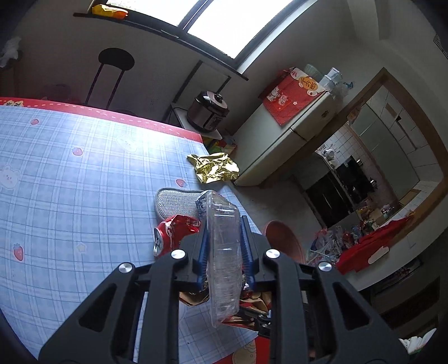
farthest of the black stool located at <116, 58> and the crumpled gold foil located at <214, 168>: black stool
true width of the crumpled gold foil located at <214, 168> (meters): 0.130
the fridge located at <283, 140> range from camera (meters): 1.488
